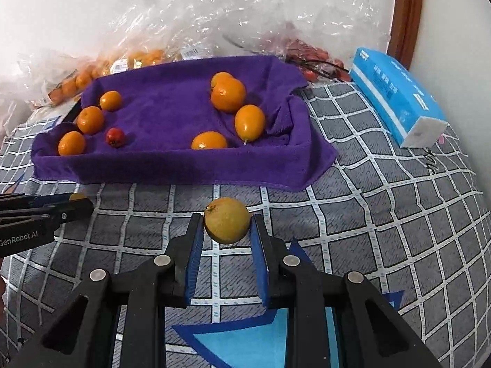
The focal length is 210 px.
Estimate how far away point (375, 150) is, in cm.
19.0
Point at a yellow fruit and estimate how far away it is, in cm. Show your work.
Pixel: (225, 215)
Opposite edges: (227, 197), (227, 244)
Apparent size = 244 - 197 = 47 px
Physical size ≈ 2.5 cm
Depth = focal length · physical size / apparent size = 210 · 2.5 / 47 = 11.2 cm
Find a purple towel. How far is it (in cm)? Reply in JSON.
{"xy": [167, 107], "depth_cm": 28.0}
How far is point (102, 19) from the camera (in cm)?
35.5
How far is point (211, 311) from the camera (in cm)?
12.4
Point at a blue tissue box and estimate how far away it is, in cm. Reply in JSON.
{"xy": [403, 113], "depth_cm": 18.0}
